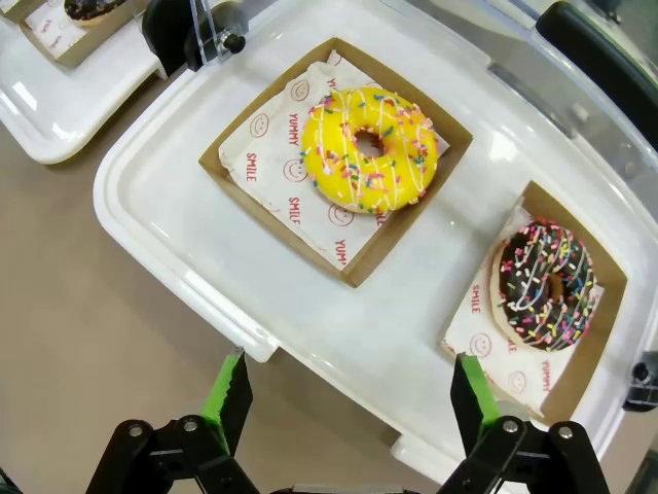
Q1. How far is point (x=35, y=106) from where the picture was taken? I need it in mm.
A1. 242 millimetres

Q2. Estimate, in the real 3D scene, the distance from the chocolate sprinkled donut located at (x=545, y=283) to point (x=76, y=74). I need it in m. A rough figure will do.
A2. 0.42 metres

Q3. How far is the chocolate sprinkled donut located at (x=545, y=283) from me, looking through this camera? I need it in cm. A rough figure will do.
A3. 22 centimetres

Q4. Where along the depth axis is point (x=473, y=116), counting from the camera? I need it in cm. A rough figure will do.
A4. 28 centimetres

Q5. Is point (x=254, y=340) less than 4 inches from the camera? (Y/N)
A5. N

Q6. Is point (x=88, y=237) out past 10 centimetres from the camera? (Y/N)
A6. Y

